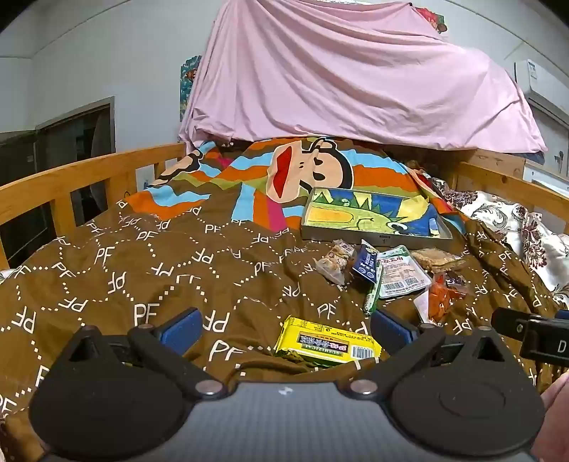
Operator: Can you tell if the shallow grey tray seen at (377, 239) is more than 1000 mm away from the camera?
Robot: no
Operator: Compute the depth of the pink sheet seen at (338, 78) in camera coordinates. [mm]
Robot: approx. 880 mm
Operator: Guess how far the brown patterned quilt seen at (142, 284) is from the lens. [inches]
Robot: approx. 10.9 in
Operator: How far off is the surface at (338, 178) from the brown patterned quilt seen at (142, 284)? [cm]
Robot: approx. 68.4 cm
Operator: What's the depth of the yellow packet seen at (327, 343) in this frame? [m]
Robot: approx. 0.253 m
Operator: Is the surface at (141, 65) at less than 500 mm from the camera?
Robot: no
